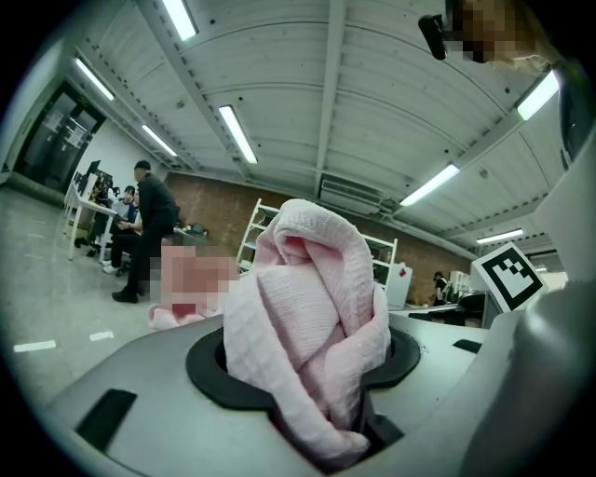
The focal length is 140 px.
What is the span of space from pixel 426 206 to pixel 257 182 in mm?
4147

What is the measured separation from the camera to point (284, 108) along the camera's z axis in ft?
5.101

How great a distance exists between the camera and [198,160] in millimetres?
3478

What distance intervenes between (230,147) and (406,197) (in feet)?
11.779

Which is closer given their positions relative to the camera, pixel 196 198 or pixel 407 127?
pixel 407 127

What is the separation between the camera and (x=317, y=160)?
8.144 ft

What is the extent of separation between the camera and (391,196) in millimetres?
2545

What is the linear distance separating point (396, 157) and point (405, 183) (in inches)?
26.79

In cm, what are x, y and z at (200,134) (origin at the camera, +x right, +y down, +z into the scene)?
(-224.0, -230.6, 232.9)

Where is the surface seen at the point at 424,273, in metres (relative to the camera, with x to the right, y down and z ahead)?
(3.252, 0.935, 3.026)

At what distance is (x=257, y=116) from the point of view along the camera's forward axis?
1.770 metres

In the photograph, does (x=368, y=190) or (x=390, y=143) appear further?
(x=368, y=190)

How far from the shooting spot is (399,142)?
58.98 inches

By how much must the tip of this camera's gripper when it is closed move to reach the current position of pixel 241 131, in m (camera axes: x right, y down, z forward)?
(-0.893, -1.627, 1.601)

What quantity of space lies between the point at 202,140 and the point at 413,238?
5804 millimetres

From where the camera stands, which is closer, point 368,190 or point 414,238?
point 368,190

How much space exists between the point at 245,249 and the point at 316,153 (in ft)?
8.424

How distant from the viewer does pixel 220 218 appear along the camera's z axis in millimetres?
3425

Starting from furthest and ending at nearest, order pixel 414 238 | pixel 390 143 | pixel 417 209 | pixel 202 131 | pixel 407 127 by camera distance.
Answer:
pixel 414 238, pixel 417 209, pixel 202 131, pixel 390 143, pixel 407 127

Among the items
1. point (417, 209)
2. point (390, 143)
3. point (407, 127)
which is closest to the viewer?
point (407, 127)

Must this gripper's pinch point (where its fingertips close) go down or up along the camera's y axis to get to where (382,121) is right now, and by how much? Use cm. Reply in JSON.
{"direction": "up", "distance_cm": 150.9}

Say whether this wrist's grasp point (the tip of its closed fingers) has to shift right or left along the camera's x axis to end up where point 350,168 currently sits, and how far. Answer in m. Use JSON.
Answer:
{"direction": "right", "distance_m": 0.894}

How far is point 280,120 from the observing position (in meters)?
1.778

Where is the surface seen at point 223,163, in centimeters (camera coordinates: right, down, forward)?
(-216.8, -209.2, 339.9)

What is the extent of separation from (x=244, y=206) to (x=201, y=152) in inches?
78.08

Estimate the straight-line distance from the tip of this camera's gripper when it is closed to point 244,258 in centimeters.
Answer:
338.3

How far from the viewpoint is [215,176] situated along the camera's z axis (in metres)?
3.671
